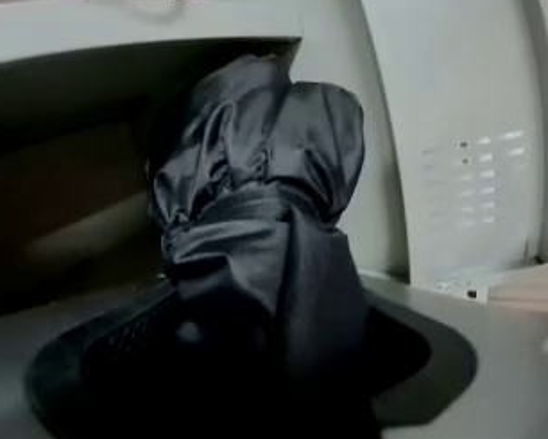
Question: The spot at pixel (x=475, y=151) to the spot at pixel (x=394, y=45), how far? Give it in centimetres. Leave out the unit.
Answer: 8.5

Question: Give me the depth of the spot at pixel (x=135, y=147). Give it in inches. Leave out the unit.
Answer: 14.8

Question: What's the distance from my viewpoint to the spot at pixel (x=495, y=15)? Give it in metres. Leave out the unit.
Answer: 0.103

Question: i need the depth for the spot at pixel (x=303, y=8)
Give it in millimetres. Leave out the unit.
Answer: 149

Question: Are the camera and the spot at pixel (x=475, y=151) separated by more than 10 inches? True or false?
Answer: False

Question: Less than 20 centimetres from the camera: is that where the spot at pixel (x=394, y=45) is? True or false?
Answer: True

